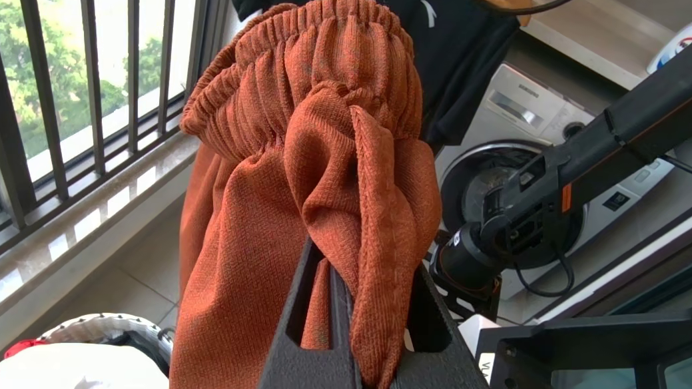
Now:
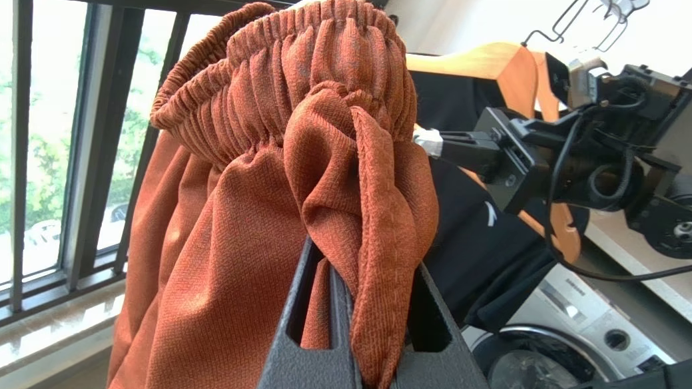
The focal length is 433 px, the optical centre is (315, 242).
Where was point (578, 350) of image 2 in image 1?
[539, 154]
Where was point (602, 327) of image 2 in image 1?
[559, 124]
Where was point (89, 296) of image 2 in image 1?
[43, 229]
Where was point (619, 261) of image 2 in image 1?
[568, 53]
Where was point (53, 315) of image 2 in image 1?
[14, 257]
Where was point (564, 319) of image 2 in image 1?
[522, 126]
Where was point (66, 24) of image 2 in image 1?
out of view
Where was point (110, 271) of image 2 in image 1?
[55, 199]
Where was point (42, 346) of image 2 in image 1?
[14, 288]
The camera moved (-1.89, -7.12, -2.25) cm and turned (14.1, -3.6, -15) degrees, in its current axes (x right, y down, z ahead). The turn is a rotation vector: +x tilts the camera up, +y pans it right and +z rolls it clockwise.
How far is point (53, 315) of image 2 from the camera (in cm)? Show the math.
Match in image 1: (14, 257)
Lens distortion: small
Without the rotation = (14, 257) rotated by (-14.1, 3.6, 15) degrees = (40, 288)
Parallax in y = 288 - 315 = -27 px
Pixels from centre = 288 - 242 = 46 px
Depth = (focal length · move down - pixels from centre · move ahead) / parallax = (433 · (-7.12) - 46 · (-2.25)) / (-27) = (-3082.96 - (-103.5)) / (-27) = -2979.46 / (-27) = 110.4 cm
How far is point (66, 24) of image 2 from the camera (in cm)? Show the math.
Match in image 1: out of view, so can't triangulate
Estimated depth ≈ 70.9 cm
